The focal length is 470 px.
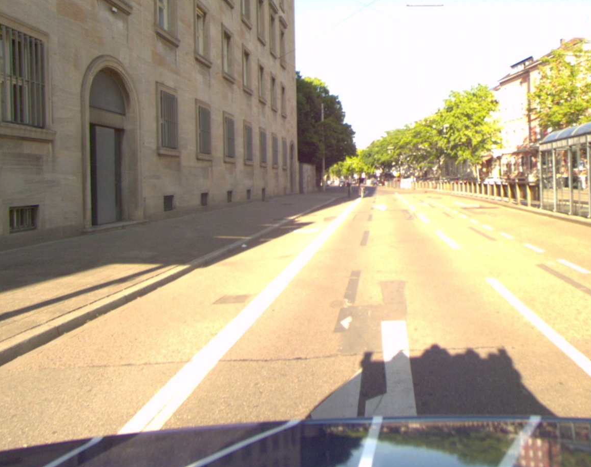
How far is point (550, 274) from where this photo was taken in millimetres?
7051

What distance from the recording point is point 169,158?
17.2 m

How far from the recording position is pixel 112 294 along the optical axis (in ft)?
24.6

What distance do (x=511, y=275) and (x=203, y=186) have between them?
49.8 ft

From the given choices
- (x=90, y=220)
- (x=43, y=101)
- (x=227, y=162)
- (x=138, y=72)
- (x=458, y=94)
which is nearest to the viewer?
(x=43, y=101)

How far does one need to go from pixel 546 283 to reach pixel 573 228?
7000 millimetres

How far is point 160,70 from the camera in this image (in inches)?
647

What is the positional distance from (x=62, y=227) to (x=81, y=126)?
255cm

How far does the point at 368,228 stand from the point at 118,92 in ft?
28.0

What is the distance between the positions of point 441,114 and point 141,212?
55937mm

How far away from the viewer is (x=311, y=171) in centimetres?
5131

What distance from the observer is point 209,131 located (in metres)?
20.7

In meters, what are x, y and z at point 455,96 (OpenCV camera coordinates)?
(23.60, -19.93, 63.51)

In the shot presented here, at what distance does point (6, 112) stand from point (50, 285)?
4.23m

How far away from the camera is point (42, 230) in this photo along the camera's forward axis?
11479 mm

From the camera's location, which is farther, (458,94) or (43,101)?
(458,94)

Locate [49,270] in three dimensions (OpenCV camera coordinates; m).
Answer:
(-4.14, 0.59, 9.17)

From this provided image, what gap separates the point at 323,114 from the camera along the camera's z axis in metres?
56.8

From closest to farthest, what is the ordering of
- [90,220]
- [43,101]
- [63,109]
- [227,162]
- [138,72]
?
[43,101]
[63,109]
[90,220]
[138,72]
[227,162]

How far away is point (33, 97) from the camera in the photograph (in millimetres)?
11092

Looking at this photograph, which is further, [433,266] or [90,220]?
[90,220]

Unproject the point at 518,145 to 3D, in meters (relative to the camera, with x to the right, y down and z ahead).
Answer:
(31.32, -12.18, 59.99)

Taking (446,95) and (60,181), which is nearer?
(60,181)
